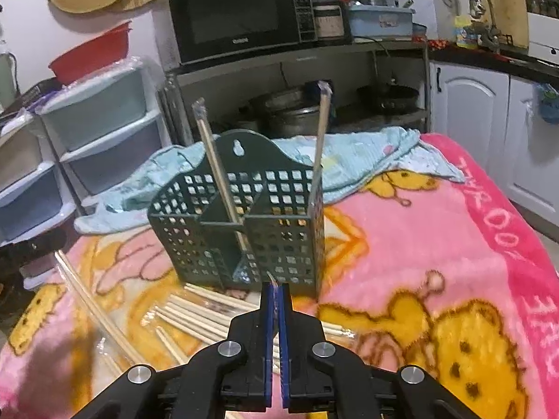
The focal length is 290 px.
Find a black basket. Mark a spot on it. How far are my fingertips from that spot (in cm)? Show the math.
Where the fingertips would meet: pixel (277, 300), depth ≈ 12.9 cm
Black basket: pixel (200, 246), depth ≈ 29.2 cm
Forward = object depth − fingertip depth = 29.2 − 12.9 = 16.3 cm
Right of the fingertips ≈ -7.8 cm
Down from the fingertips ≈ -1.1 cm
Total distance = √(forward² + right² + down²) = √(16.3² + (-7.8)² + (-1.1)²) = 18.1 cm
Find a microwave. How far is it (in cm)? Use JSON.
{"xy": [224, 16], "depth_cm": 65.7}
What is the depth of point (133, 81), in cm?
66.6
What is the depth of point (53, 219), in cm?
71.4
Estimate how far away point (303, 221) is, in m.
0.24
